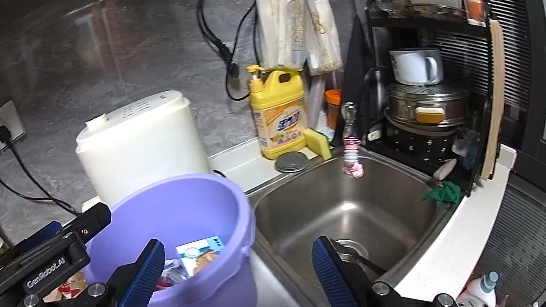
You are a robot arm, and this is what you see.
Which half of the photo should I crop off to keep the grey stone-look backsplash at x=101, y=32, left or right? Right
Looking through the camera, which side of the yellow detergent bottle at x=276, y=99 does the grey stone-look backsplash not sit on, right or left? Right
